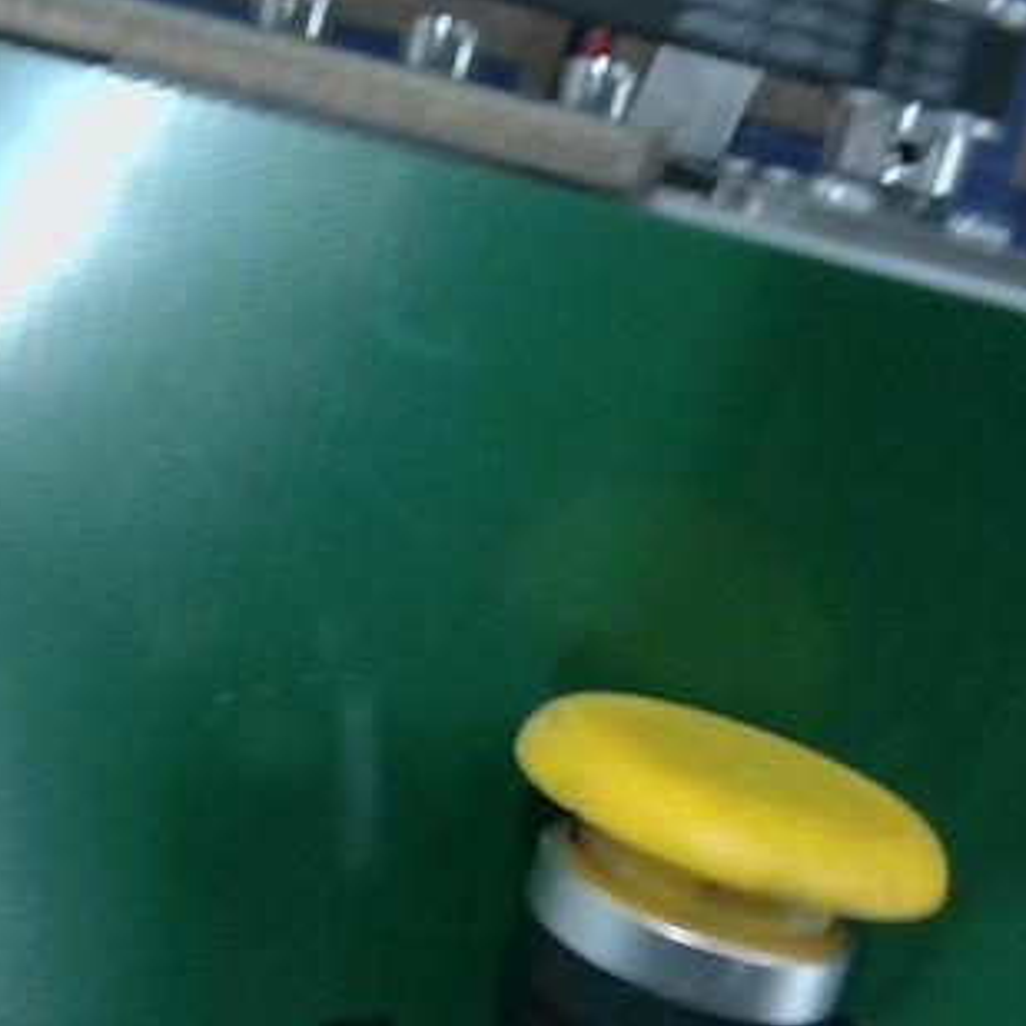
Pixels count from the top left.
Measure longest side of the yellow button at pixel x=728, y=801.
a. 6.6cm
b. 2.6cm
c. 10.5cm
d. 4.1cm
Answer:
d.
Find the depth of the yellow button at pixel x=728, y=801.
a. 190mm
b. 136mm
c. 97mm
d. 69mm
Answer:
b.
